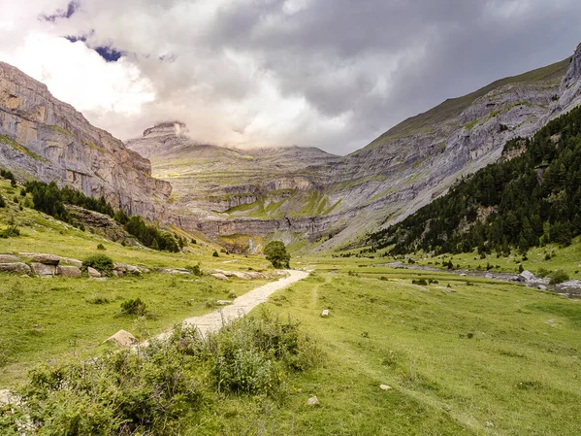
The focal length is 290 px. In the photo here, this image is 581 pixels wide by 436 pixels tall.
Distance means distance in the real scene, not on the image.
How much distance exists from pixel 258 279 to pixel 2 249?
3062 cm

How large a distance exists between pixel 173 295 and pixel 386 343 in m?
18.9

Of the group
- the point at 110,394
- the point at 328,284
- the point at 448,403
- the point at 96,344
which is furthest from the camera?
the point at 328,284

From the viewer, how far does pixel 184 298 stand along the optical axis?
26914 millimetres

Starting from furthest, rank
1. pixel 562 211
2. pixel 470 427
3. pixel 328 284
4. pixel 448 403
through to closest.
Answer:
pixel 562 211 > pixel 328 284 > pixel 448 403 > pixel 470 427

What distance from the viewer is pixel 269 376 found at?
11335 mm

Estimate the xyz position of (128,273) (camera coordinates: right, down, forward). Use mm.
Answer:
(-17063, 5866, 30842)

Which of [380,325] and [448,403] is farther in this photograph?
[380,325]

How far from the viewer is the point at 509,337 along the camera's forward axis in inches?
1068

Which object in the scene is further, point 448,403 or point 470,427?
point 448,403

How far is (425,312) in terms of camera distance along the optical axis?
110 ft

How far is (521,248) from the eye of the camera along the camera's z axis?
76.1m

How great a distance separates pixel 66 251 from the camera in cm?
3190

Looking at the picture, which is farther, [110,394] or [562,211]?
[562,211]

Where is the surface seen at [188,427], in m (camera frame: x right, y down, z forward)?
(-2.87, 5.92, 8.25)

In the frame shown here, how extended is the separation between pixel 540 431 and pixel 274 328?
1141 centimetres

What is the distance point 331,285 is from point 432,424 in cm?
3340

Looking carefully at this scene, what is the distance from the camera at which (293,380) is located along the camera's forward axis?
512 inches

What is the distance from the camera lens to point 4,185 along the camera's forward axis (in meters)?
65.4

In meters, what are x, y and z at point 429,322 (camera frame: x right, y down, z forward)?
(14.21, 10.77, 30.02)

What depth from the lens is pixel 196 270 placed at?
3829cm

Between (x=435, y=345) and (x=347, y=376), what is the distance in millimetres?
12297

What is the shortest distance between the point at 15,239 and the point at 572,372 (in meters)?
53.3
